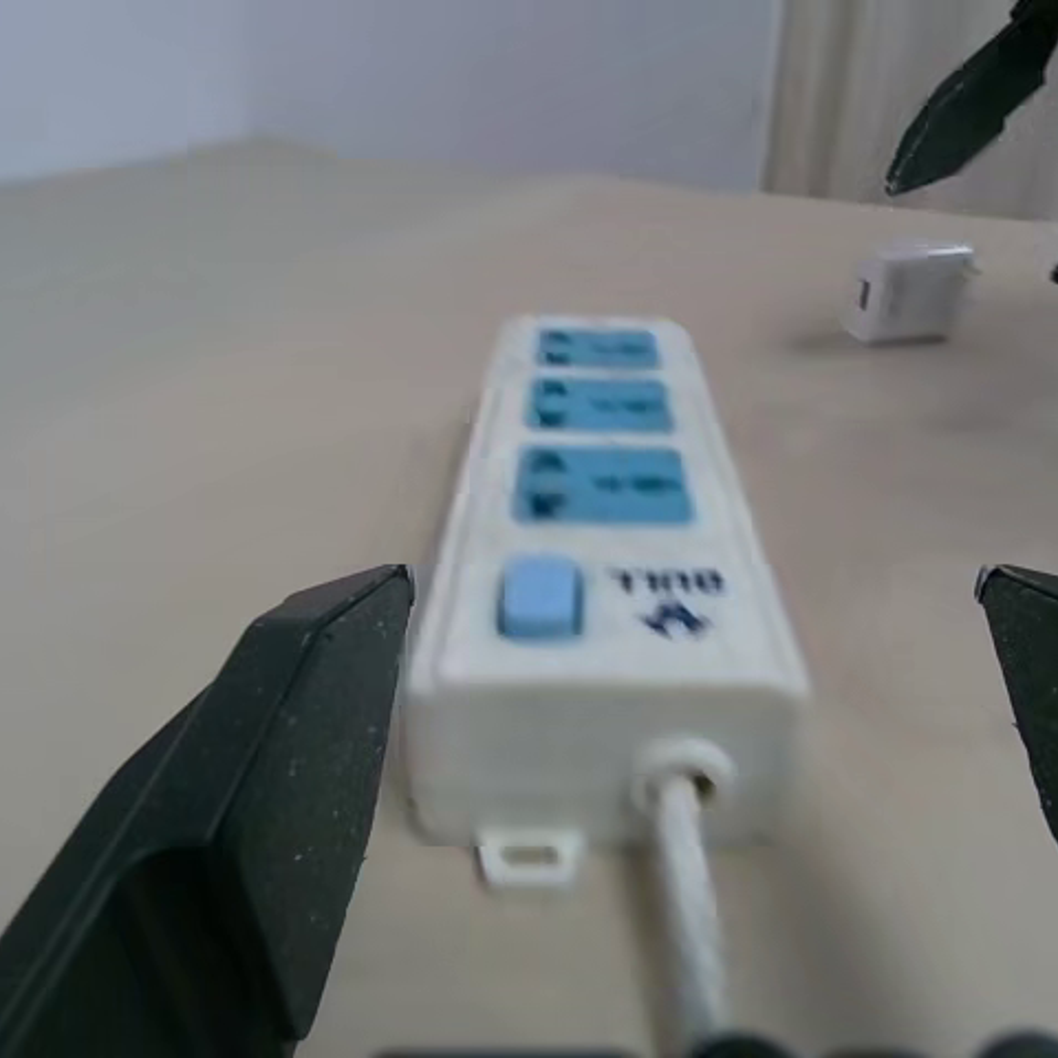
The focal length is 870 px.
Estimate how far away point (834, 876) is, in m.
0.132
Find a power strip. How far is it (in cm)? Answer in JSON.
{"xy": [607, 649], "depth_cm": 12.4}
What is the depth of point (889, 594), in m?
0.199
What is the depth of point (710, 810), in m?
0.131
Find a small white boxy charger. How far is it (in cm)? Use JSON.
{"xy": [911, 287], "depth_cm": 32.6}
